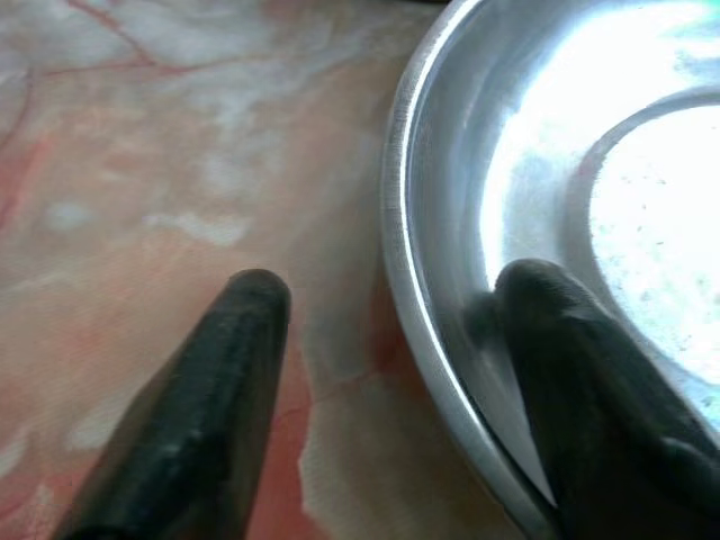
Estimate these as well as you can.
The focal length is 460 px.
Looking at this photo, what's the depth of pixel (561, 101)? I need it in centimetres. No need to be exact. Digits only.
13
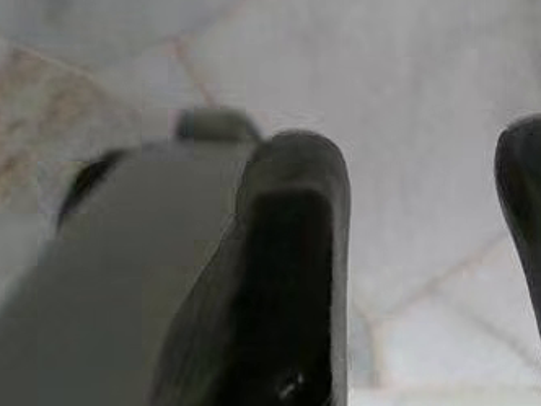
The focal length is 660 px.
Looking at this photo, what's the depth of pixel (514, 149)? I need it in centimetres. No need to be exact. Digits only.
9
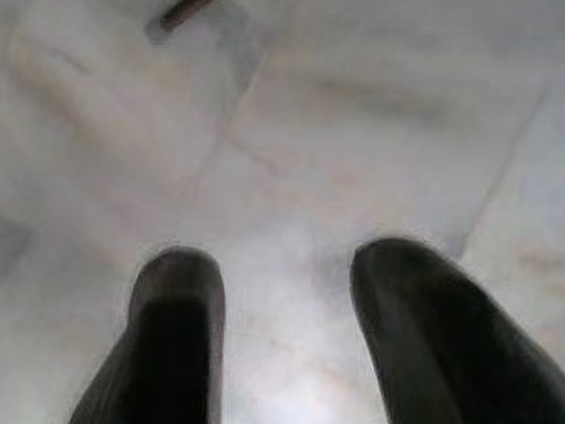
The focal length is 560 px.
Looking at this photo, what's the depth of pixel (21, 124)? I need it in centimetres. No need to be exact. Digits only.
64
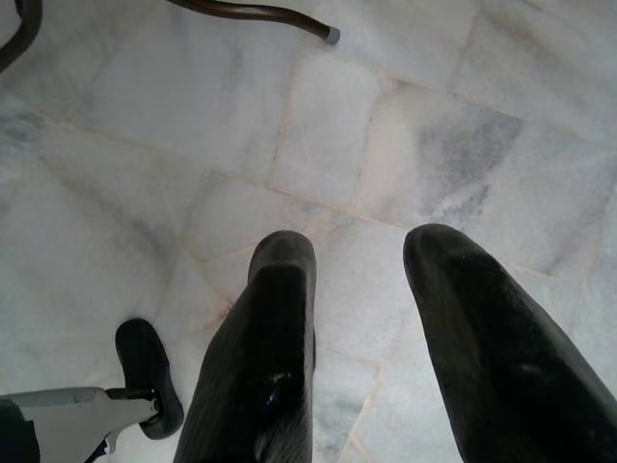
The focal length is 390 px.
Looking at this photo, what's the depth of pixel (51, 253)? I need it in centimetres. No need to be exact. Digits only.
65
